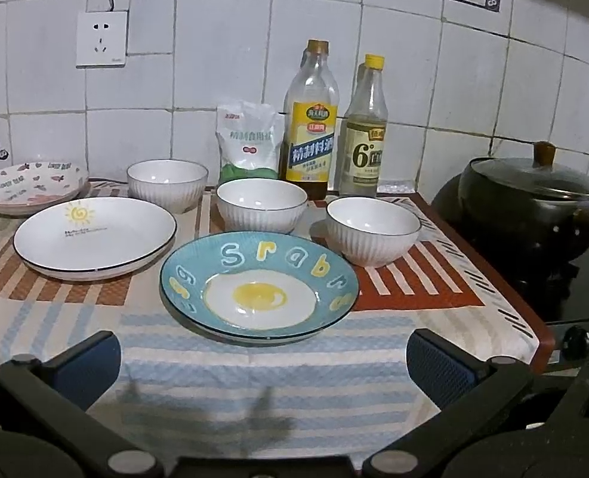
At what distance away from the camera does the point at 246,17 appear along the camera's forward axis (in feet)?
2.137

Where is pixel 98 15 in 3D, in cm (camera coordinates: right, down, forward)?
(-31.2, -36.4, 60.1)

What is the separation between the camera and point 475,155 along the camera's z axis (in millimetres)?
822

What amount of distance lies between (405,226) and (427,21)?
1.313 feet

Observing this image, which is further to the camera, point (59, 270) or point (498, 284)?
point (498, 284)

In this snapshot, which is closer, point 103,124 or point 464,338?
point 464,338

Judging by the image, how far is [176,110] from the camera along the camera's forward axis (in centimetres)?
70.2

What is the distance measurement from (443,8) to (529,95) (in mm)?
262

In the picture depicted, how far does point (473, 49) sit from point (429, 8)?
0.116 m

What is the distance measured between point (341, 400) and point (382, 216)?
26.9cm

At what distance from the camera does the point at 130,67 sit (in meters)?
0.656

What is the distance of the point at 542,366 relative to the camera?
0.449 meters

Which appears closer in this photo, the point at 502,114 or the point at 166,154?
the point at 166,154

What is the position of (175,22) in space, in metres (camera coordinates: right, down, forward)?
(-0.187, -0.349, 0.636)

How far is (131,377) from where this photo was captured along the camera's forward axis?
0.357 meters

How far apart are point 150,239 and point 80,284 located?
0.117 m

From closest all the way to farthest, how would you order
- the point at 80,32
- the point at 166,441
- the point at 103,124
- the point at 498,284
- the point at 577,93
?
the point at 166,441
the point at 498,284
the point at 80,32
the point at 103,124
the point at 577,93

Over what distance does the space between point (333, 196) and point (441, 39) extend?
35.2cm

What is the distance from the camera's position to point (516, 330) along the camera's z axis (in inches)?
17.68

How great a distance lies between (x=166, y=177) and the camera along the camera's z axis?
664 mm

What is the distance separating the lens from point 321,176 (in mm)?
726

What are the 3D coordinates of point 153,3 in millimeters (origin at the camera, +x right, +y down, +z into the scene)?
(-221, -380, 615)

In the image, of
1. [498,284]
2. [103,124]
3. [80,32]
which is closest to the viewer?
[498,284]
